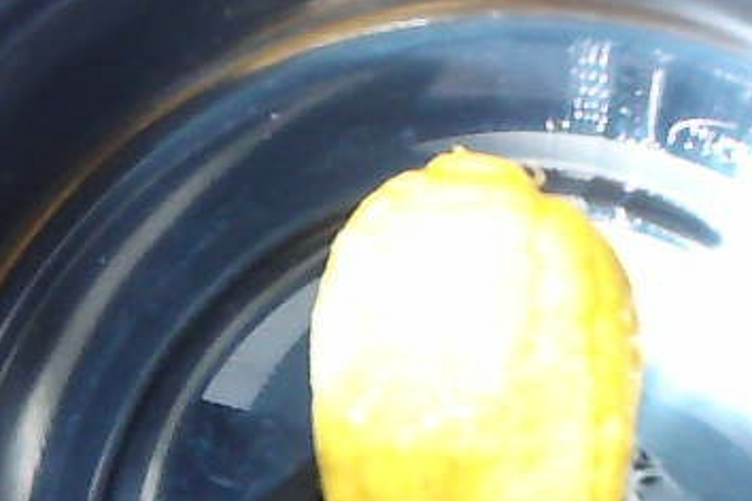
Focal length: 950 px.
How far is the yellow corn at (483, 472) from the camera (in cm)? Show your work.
Real size ~ 3.4 cm
Endpoints: (319, 472), (627, 472)
Size in pixels = 627 - 319 = 308 px
Depth = focal length * real size / size in pixels = 950 * 3.4 / 308 = 10.5 cm
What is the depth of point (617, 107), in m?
0.164
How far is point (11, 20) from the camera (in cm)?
13.4
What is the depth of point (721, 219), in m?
0.166
